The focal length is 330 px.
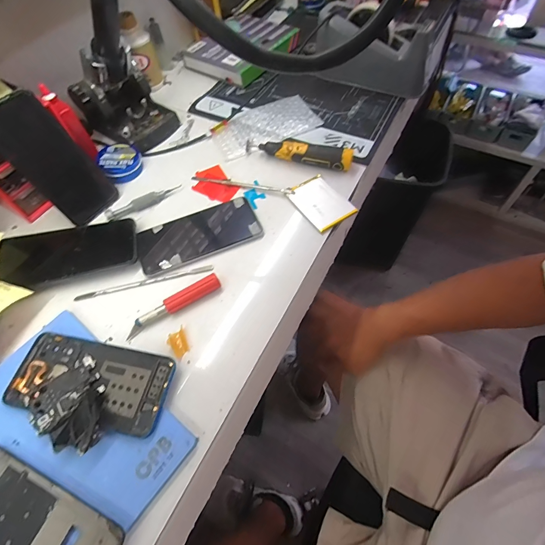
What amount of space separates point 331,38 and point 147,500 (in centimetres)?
70.4

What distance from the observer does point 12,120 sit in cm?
39.8

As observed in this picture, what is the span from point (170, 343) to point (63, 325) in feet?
0.418

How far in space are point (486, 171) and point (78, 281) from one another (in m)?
1.421

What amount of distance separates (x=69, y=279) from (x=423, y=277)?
116.6 cm

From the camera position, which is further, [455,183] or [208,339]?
[455,183]

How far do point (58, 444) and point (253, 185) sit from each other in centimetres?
36.9

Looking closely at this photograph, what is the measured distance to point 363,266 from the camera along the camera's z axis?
123.4 centimetres

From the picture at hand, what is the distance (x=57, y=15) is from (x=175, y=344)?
1.719 ft

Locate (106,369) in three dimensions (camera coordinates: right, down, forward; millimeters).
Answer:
(-172, 99, 357)

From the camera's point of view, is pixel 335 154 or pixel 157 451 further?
pixel 335 154

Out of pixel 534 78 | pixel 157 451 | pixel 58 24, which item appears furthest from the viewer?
pixel 534 78

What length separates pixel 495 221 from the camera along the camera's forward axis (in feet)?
4.348

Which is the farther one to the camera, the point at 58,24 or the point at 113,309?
the point at 58,24

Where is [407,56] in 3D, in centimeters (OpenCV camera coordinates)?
(22.8, -36.7, 54.2)

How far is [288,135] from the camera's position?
536 millimetres

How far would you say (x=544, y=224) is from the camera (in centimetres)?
131.1

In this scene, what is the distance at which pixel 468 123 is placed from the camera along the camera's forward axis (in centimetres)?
115.6

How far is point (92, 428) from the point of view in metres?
0.315

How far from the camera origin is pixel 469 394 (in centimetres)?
49.4

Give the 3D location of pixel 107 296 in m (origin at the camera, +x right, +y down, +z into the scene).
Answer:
(-0.200, 0.028, 0.411)

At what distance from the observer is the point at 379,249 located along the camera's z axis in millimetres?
1215

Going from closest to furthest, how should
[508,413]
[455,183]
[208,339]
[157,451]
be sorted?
[157,451]
[208,339]
[508,413]
[455,183]
